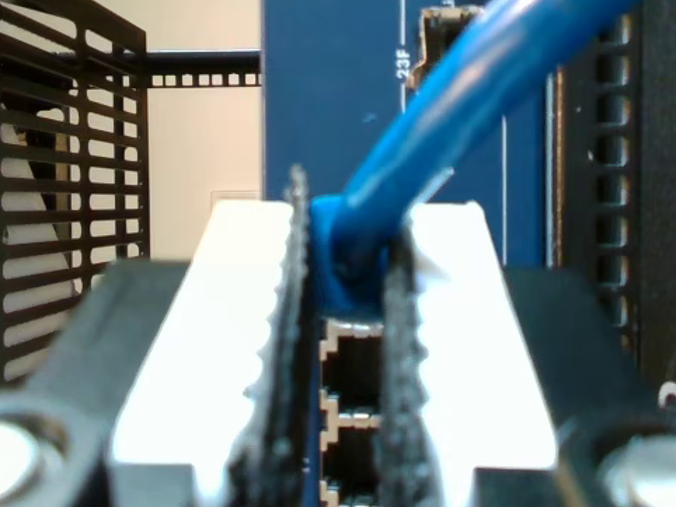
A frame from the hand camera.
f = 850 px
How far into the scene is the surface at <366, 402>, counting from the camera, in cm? 13.8
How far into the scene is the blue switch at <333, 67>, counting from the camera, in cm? 13.5
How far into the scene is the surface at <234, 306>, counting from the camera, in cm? 8.7
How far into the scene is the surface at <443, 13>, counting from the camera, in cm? 13.2
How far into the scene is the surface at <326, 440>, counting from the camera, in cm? 13.7
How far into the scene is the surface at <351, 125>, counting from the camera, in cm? 13.5
